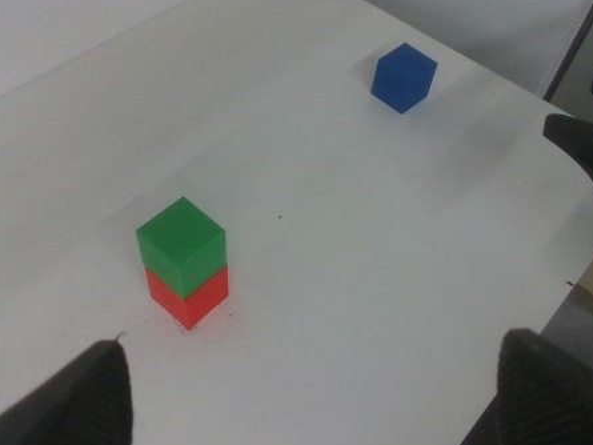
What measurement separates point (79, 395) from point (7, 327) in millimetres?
493

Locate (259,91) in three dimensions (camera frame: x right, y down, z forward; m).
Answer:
(-0.045, -0.157, 0.723)

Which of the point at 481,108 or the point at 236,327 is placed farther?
the point at 481,108

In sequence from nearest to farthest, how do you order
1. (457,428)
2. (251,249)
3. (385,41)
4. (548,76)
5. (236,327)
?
(457,428) < (236,327) < (251,249) < (385,41) < (548,76)

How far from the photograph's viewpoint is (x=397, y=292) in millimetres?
567

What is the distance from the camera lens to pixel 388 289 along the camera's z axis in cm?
56.9

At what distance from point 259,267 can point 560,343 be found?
293 mm

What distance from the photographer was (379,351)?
53.2 cm

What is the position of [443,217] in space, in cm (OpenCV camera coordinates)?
(15.1, -0.5, 62.1)

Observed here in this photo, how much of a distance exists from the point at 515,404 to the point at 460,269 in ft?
1.615

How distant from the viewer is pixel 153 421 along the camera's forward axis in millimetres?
486

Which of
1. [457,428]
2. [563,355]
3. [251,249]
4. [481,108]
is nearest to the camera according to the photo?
[563,355]

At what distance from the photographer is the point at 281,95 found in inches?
28.34

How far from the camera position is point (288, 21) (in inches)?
31.61

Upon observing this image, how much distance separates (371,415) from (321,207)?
218mm

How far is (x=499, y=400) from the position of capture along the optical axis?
11.7 centimetres

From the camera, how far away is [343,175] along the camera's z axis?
0.650m

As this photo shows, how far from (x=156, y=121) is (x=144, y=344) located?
0.274 metres

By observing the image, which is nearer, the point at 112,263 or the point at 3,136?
the point at 112,263

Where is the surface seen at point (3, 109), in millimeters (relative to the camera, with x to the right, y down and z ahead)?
(-330, -127, 686)

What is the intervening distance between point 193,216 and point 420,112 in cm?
34.9

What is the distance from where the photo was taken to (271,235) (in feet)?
1.966
